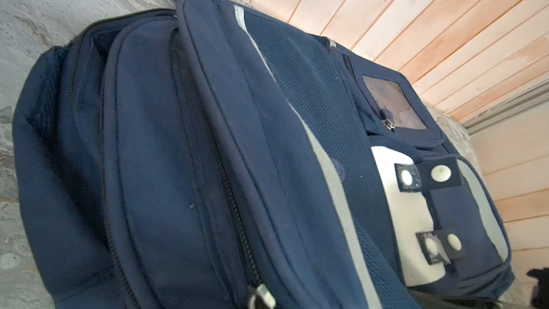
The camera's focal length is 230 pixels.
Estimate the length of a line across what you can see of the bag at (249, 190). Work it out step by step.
Physical size ≈ 40.0 cm
Opposite edges: (19, 190), (486, 191)
Apparent size = √((486 - 19)² + (191 - 190)²) = 467 px
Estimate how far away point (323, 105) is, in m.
0.192
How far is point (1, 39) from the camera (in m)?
0.201
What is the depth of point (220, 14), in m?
0.147
